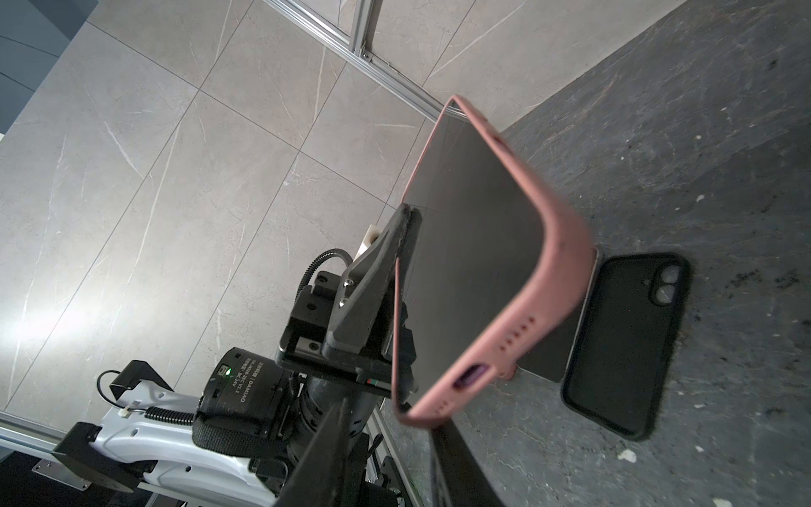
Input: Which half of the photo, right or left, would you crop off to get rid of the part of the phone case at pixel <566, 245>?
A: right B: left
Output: A
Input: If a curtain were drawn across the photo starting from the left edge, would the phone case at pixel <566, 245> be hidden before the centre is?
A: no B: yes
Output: A
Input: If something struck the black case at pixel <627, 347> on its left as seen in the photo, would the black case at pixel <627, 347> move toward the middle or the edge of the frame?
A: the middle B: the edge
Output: B
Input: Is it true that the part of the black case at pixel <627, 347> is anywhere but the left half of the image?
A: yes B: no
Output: A
